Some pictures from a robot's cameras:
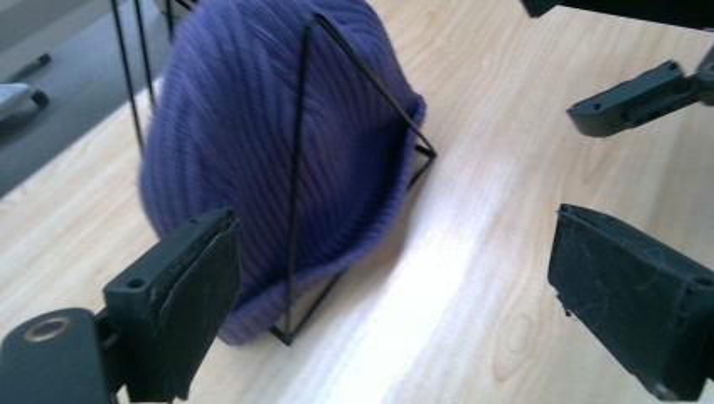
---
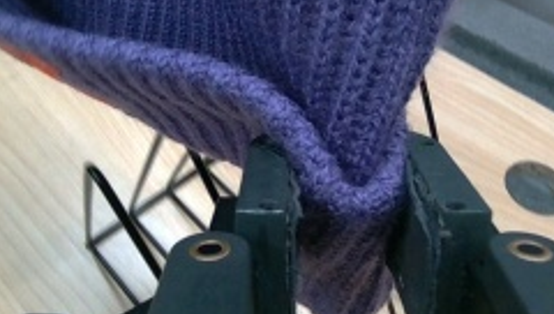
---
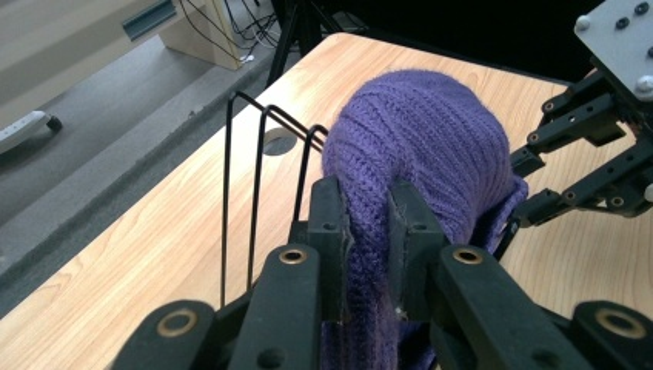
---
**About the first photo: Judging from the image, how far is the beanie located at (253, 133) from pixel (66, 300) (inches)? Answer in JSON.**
{"value_in": 10.0}

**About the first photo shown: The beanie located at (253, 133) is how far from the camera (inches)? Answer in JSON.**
{"value_in": 6.2}

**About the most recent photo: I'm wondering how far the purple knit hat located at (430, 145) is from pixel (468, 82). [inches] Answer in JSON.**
{"value_in": 14.7}

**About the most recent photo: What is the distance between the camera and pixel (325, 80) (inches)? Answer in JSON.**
{"value_in": 18.7}

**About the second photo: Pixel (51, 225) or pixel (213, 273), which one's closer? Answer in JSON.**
{"value": "pixel (213, 273)"}

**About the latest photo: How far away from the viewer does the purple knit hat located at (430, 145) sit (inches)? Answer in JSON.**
{"value_in": 4.6}

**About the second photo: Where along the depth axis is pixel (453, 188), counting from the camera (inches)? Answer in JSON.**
{"value_in": 3.2}

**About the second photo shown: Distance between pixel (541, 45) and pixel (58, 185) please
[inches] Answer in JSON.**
{"value_in": 54.5}

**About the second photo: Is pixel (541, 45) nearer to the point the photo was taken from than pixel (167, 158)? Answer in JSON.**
{"value": false}

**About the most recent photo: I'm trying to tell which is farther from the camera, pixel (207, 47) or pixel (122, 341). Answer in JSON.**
{"value": "pixel (207, 47)"}

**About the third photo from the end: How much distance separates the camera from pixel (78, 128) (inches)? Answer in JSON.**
{"value_in": 53.0}

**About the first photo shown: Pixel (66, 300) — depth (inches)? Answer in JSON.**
{"value_in": 11.5}

